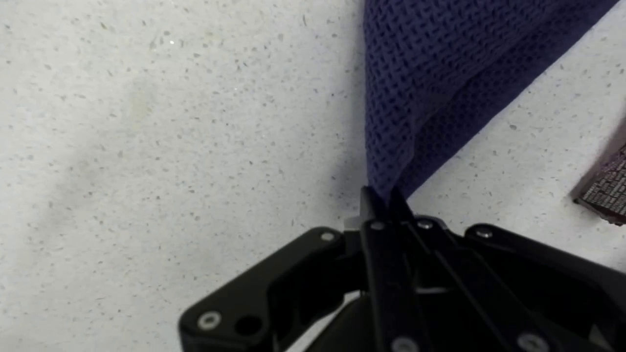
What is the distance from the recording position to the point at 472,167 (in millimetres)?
223

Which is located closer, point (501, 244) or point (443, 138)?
point (501, 244)

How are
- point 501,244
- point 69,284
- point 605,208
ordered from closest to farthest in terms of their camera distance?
1. point 501,244
2. point 605,208
3. point 69,284

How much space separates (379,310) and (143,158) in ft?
0.580

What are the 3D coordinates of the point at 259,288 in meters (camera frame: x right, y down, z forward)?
(-0.015, 0.031, 0.094)

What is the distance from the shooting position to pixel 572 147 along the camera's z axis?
0.221 m

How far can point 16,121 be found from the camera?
19.4 cm

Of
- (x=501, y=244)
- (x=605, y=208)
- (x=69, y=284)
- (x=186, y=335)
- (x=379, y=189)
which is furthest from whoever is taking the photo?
(x=69, y=284)

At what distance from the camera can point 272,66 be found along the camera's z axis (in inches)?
7.46

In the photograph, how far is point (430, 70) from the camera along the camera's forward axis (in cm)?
16.4

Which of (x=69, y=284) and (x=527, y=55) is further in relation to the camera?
(x=69, y=284)

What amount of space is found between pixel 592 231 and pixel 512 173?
0.083 m

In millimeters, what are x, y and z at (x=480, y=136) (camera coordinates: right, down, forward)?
(98, -21, 215)

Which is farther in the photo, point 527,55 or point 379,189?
point 527,55

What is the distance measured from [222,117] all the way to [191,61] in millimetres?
33

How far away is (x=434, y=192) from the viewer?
0.754 feet

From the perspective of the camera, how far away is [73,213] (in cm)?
22.1

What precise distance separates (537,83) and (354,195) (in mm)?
123

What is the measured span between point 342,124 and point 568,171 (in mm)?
150

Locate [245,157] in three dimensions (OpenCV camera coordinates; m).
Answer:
(-0.042, -0.009, 0.212)

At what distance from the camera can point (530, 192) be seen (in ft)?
0.764

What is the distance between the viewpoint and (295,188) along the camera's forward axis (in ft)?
0.733

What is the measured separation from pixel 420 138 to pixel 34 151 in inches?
8.56
